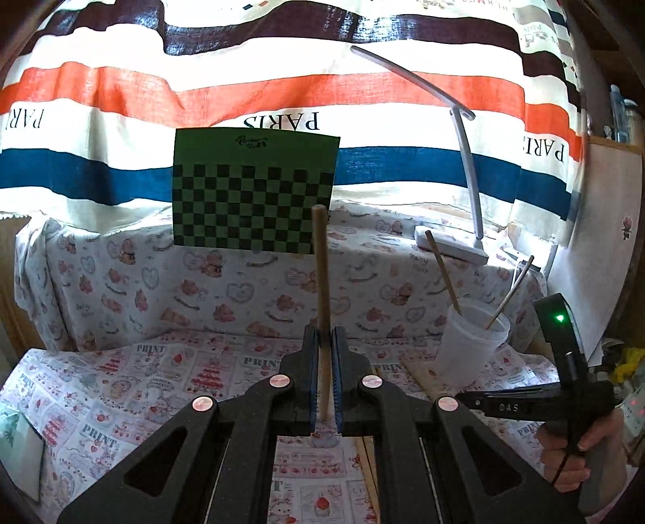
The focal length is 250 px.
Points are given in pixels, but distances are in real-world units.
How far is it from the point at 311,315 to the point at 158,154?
31.4 cm

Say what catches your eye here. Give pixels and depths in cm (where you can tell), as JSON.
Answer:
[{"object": "green checkered board", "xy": [254, 194], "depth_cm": 24.3}, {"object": "white desk lamp", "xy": [464, 161], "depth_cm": 32.9}, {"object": "pale wooden chopstick", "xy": [321, 258]}]

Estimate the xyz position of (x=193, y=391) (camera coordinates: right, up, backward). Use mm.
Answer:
(-148, -142, -235)

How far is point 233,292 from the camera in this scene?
12.25 inches

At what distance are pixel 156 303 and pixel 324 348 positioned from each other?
290mm

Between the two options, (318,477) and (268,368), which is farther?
(268,368)

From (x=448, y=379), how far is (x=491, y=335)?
96mm

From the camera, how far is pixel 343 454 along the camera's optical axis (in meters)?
0.196

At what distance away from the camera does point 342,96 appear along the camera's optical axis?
1.127ft

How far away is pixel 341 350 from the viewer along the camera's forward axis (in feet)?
0.333

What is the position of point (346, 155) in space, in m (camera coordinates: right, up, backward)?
(0.043, 0.189, -0.380)

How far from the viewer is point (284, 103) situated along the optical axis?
33.1cm

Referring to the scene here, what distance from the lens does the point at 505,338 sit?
0.252m

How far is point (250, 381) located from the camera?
0.271 metres

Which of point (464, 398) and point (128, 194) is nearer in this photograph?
point (464, 398)

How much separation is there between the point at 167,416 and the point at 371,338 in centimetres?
31.4

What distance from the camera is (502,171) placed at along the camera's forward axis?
0.292m
